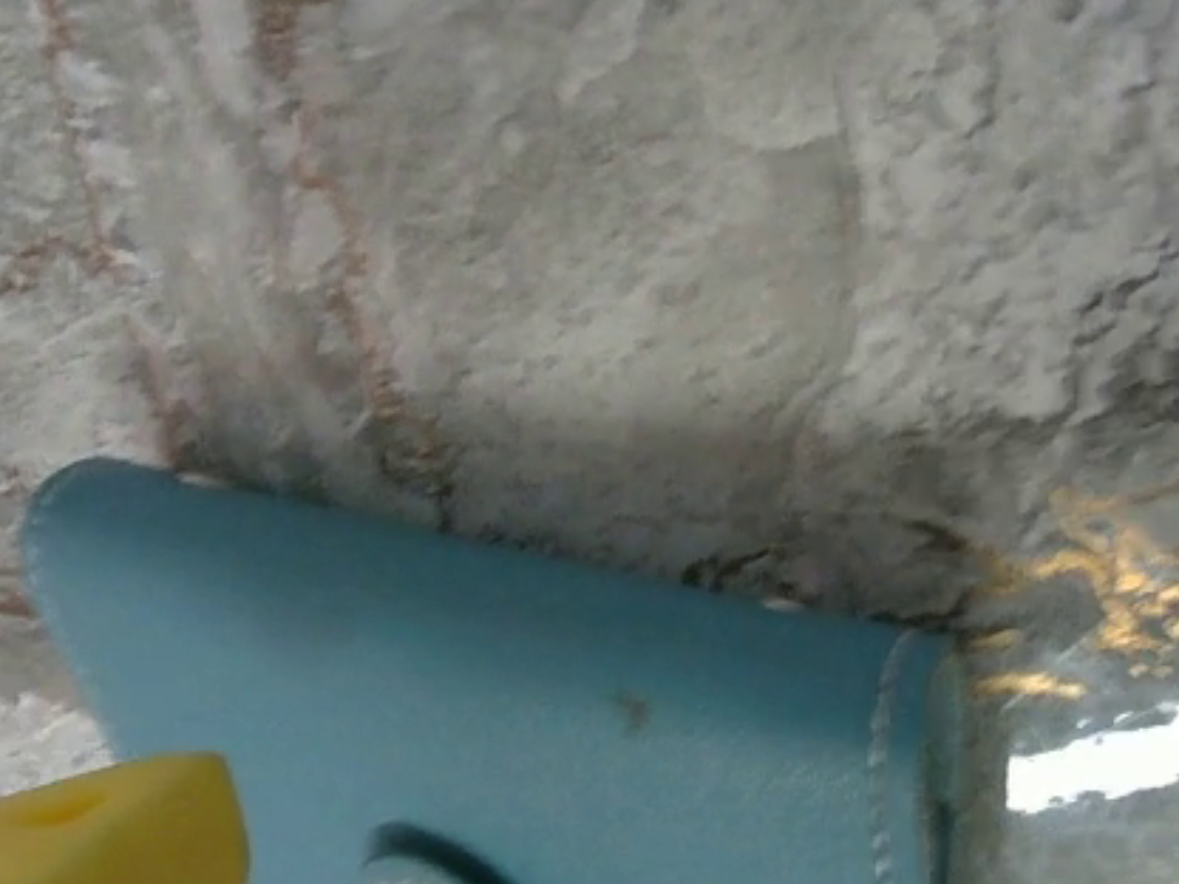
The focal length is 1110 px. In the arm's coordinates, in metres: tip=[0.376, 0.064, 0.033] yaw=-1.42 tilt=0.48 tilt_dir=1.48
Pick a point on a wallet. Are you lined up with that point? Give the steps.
Wallet: at (579, 732)
Where the gripper would land: (736, 797)
Offset right in the picture ≈ -0.015 m
Offset up in the picture ≈ 0.003 m
Picture right, in the arm's axes = (cos(yaw), sin(yaw)) = (cos(-1.42), sin(-1.42)) = (0.150, -0.989)
Picture up, in the arm's axes = (-sin(yaw), cos(yaw)) = (0.989, 0.150)
Move = offset right × picture right + offset up × picture up = -0.015 × (0.150, -0.989) + 0.003 × (0.989, 0.150) = (0.001, 0.015) m
Goal = tip + move = (0.376, 0.064) + (0.001, 0.015) = (0.377, 0.079) m
Length of the move = √(0.001² + 0.015²) = 0.015 m
Lined up (within 0.02 m)? 0.015 < 0.02, so yes
